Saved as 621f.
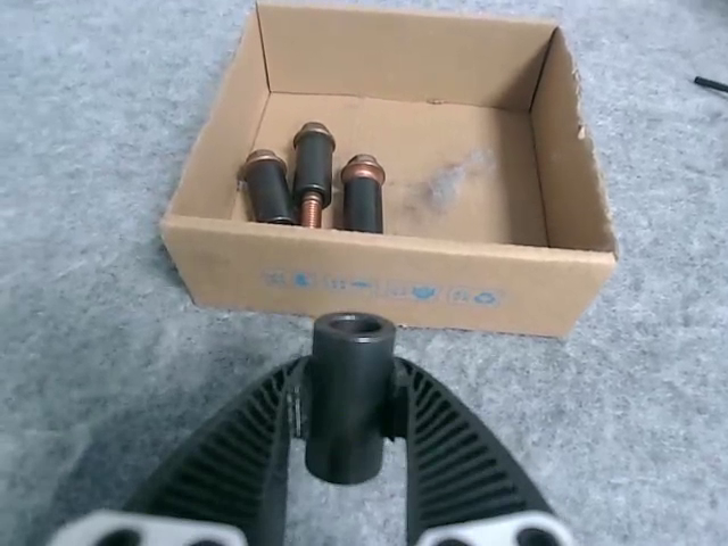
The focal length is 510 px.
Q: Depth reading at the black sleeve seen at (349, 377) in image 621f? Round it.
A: around 4 inches
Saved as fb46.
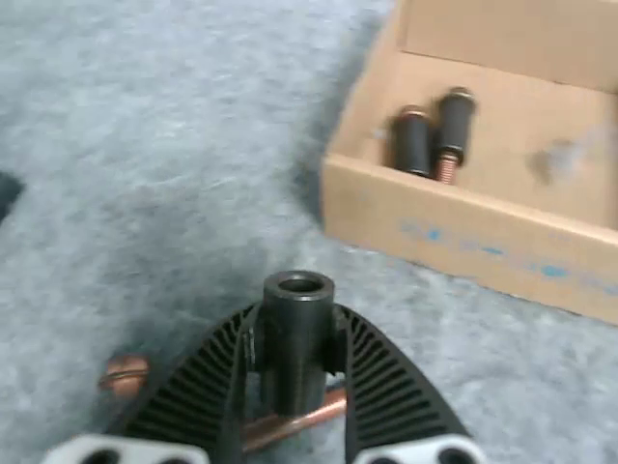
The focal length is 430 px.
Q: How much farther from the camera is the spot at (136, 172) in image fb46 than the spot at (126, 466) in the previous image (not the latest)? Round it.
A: 2 inches
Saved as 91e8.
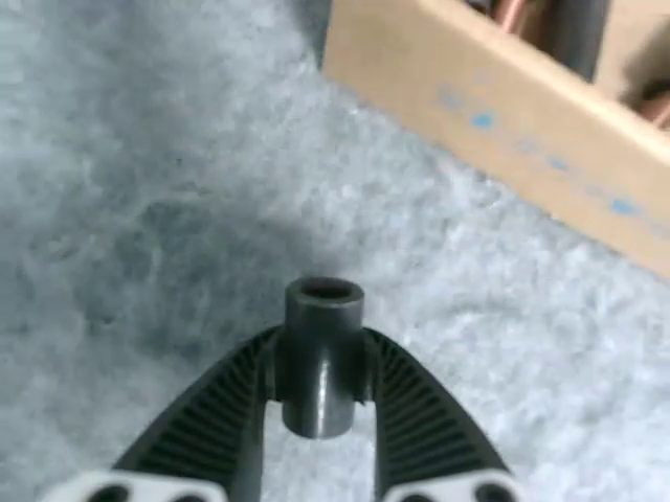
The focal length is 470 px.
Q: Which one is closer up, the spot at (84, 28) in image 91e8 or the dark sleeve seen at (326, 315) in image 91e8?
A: the dark sleeve seen at (326, 315) in image 91e8
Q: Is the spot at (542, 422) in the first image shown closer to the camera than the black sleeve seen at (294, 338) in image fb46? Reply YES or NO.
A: NO
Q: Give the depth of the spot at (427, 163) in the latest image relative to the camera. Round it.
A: around 6 inches
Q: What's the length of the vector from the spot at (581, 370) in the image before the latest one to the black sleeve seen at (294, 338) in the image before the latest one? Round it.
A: around 5 inches
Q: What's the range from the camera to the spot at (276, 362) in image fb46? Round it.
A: around 5 inches
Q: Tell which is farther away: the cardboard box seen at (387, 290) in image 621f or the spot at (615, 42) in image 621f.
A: the spot at (615, 42) in image 621f
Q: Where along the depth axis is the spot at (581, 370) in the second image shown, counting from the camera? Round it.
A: around 7 inches
